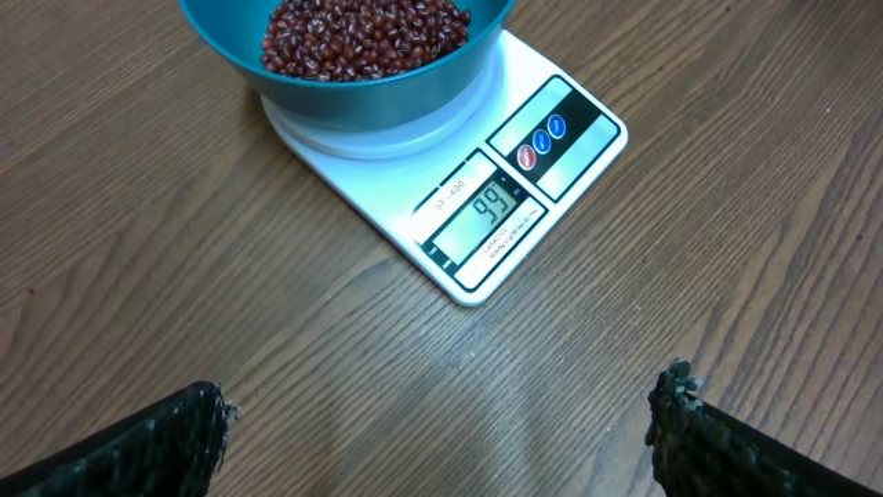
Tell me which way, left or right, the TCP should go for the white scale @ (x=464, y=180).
right
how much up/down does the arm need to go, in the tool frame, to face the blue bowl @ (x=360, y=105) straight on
up: 4.2 centimeters
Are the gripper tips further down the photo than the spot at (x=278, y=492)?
no
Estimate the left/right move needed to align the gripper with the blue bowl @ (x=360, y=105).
left: 3.6 centimeters
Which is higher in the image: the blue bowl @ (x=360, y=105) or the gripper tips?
the blue bowl @ (x=360, y=105)
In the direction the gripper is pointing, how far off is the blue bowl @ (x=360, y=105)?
13.6 centimeters
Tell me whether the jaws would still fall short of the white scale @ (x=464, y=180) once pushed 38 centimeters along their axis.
no
